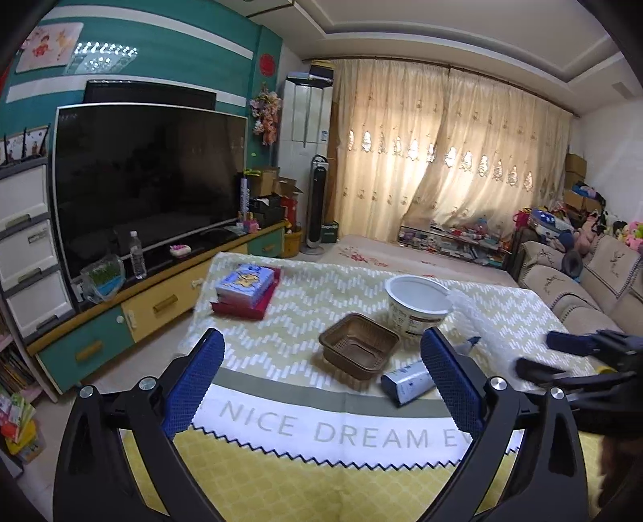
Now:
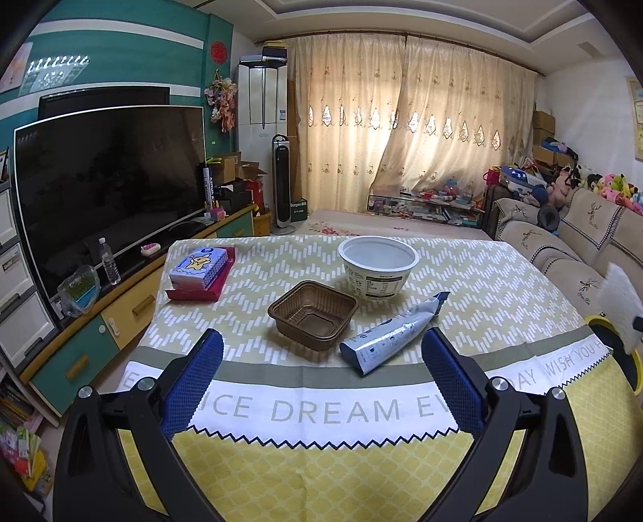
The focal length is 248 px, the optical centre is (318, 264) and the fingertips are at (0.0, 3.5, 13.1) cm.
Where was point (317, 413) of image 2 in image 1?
[357, 436]
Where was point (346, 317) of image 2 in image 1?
[388, 351]
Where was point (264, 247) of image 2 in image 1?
[310, 273]
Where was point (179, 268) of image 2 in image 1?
[226, 282]
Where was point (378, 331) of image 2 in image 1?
[416, 367]
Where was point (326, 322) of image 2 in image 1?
[368, 353]
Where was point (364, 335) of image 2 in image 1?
[404, 369]
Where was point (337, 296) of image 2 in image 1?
[381, 331]
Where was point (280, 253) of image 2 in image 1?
[325, 281]
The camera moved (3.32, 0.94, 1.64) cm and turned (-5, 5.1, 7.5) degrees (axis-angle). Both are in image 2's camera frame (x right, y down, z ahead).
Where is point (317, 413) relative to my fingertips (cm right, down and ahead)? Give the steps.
Match in image 1: (357, 436)
Lens distortion: too large to triangulate
Depth ≈ 15.8 cm
Right of the camera ≈ -0.1 cm
Down from the camera ≈ 10.9 cm
Offset = (right, down, depth) − fingertips = (-0.1, 10.9, 15.8) − (0.0, 3.5, 13.1) = (-0.1, 7.4, 2.7) cm
Between the fingers? no
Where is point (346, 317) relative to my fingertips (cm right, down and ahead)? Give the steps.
Match in image 1: (388, 351)
Lens distortion: too large to triangulate
Depth ≈ 22.0 cm
Right of the camera = (x − centre x) × depth ÷ focal length = (346 − 318) × 22.0 ÷ 248 = 2.5 cm
Down from the camera = (y − centre y) × depth ÷ focal length = (317 − 264) × 22.0 ÷ 248 = 4.7 cm
Offset = (right, down, depth) − fingertips = (2.5, 4.7, 22.0) − (0.0, 3.5, 13.1) = (2.5, 1.2, 8.9) cm
Between the fingers? no
